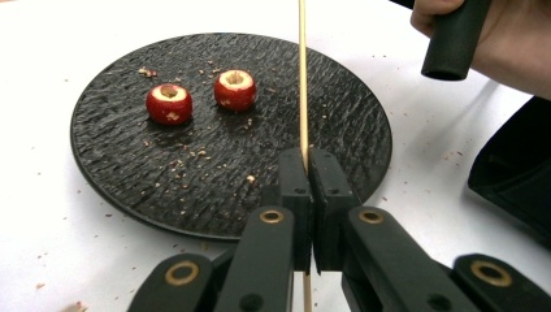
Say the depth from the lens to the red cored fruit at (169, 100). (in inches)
around 7.0 inches

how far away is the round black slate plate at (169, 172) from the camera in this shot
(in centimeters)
around 15.9 centimeters

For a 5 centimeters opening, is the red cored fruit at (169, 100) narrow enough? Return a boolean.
true

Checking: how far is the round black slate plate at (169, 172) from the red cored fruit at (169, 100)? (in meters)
around 0.049 meters

